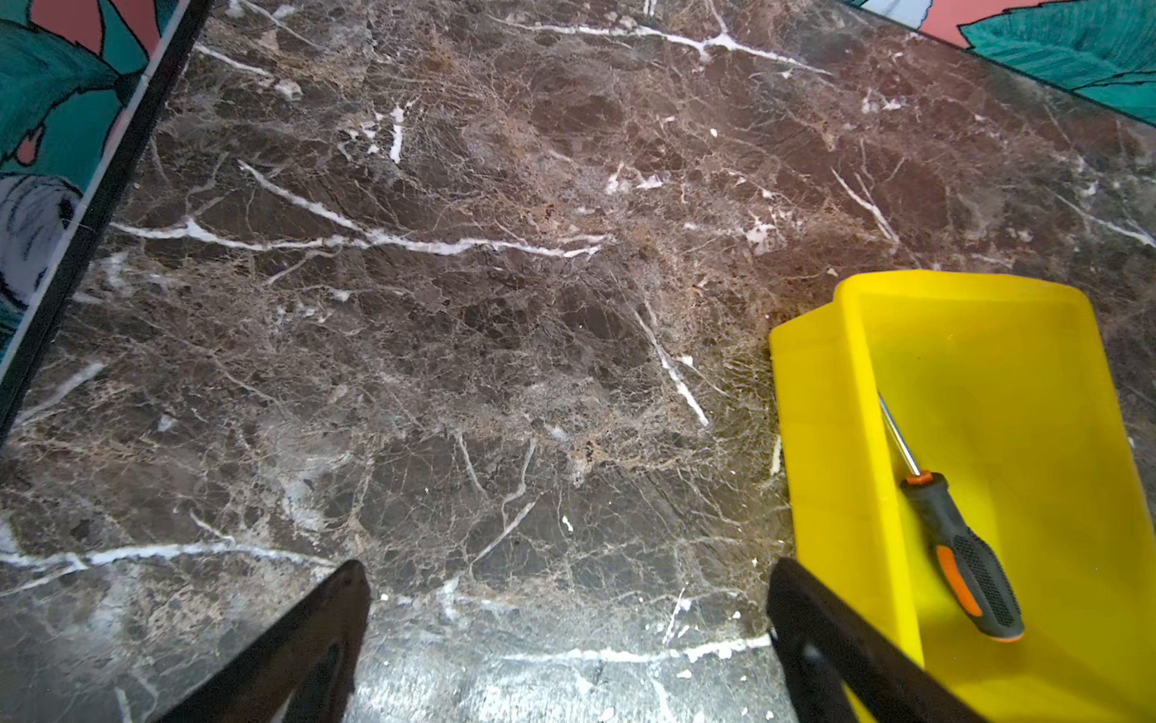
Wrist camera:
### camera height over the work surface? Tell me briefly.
It's 25.2 cm up.

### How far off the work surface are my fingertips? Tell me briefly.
I'd estimate 15.1 cm.

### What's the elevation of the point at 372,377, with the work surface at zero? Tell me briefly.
Its height is 0.0 cm.

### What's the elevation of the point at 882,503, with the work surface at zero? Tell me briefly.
Its height is 7.8 cm.

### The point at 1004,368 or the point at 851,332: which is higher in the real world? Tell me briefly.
The point at 851,332 is higher.

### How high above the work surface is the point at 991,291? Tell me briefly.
It's 7.1 cm up.

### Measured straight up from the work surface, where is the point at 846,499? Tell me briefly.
Its height is 5.6 cm.

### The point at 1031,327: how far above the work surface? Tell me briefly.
It's 5.9 cm up.

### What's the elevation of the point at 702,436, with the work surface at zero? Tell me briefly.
Its height is 0.0 cm.

